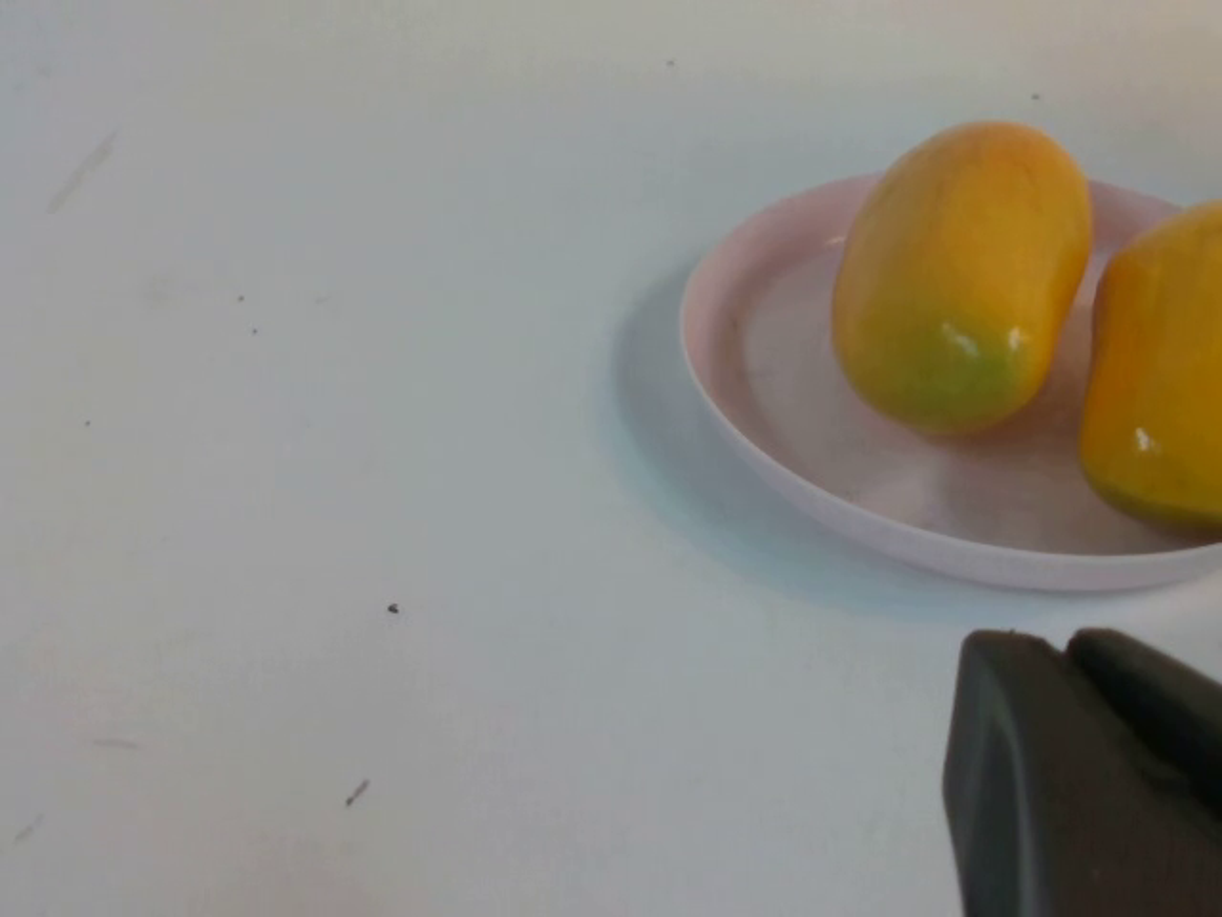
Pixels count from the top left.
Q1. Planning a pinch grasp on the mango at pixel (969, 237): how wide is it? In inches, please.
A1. 2.5

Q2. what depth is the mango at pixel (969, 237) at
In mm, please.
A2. 289

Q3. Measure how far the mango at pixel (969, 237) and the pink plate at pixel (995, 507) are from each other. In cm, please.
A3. 7.0

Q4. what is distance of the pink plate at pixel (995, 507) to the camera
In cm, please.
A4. 30.6

